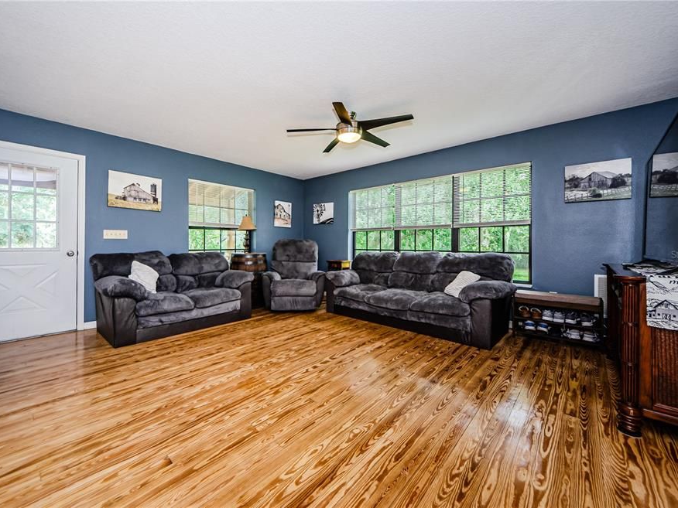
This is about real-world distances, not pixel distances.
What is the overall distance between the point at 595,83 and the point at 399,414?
135 inches

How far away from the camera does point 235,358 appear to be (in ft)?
8.99

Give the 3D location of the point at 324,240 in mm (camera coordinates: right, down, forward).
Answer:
(-356, -287, 6331)

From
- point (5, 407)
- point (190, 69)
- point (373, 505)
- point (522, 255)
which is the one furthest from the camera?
point (522, 255)

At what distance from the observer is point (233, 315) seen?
13.2 feet

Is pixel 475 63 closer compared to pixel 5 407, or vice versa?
pixel 5 407

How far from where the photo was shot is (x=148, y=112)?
3181 millimetres

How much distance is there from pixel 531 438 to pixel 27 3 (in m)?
4.01

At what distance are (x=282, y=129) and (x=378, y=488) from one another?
3740 millimetres

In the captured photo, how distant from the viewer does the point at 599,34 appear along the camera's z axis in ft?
7.32

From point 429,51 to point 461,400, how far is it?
103 inches

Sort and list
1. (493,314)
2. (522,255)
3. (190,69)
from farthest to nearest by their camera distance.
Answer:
(522,255) → (493,314) → (190,69)

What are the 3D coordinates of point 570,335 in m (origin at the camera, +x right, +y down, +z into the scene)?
(2.49, 0.88, 3.37)

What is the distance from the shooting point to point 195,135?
12.8 feet

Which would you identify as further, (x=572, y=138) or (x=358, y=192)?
(x=358, y=192)

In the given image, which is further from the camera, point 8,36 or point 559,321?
point 559,321

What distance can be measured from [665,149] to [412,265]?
2.70m

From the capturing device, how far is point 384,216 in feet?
18.1

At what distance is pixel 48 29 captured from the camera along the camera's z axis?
6.20 feet

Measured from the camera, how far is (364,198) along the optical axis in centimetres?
581

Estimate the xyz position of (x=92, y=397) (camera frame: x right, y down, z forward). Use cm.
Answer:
(-178, 103, 196)

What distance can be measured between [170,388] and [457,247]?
417 cm

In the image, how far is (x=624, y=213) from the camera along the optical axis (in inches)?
137
